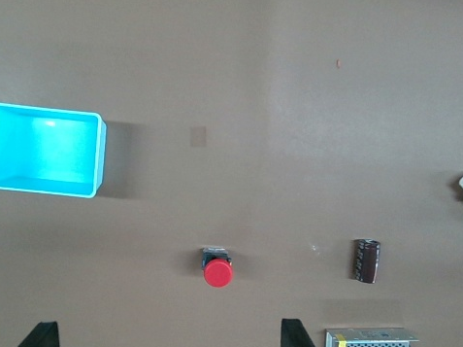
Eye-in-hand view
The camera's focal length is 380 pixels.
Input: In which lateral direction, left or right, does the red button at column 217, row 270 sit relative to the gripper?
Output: right
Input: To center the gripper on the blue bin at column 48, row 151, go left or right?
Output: left
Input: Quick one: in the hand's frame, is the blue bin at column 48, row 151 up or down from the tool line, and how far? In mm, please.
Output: 80 millimetres up
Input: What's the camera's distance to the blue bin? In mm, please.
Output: 547 millimetres
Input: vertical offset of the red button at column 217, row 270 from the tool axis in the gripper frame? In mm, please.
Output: 78 millimetres down
